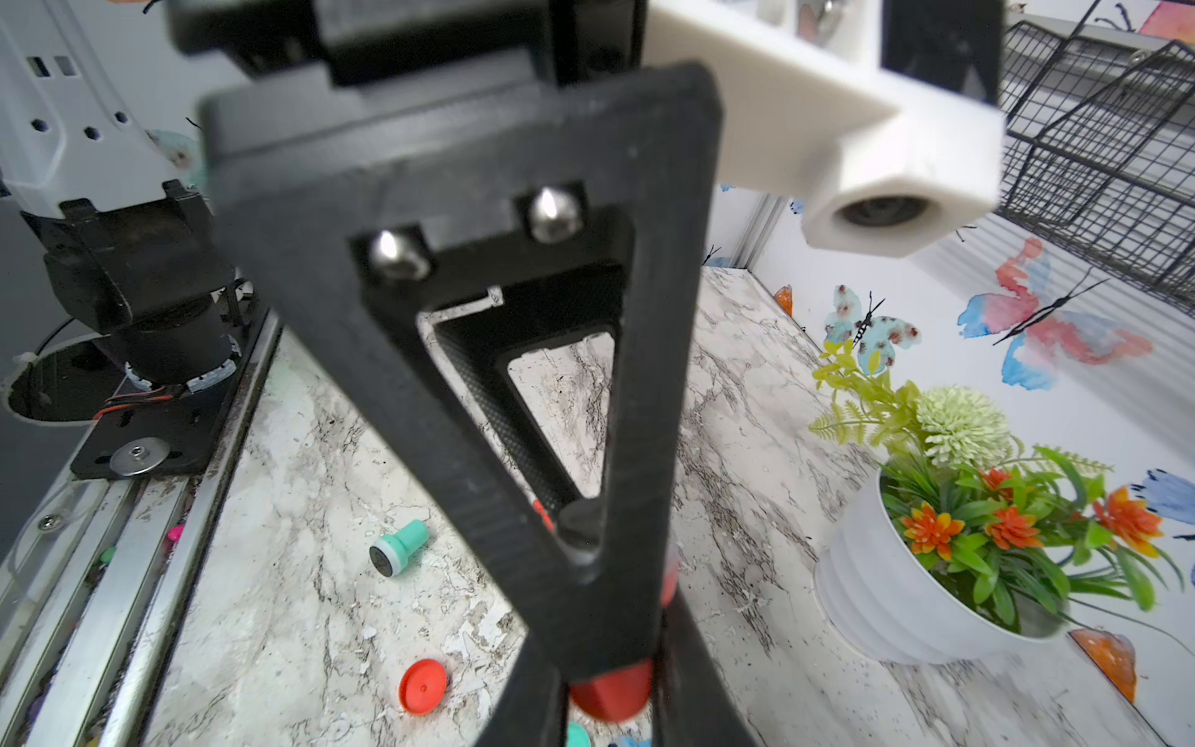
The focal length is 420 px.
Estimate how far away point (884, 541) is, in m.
0.289
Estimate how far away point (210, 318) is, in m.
0.334
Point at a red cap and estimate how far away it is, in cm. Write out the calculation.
Pixel: (425, 680)
Opposite edges: (402, 677), (443, 696)
Apparent size = √((443 - 402)² + (696 - 677)²) = 45 px
Physical size ≈ 2.8 cm
Depth = focal length · physical size / apparent size = 420 · 2.8 / 45 = 26.1 cm
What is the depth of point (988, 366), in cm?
48.3
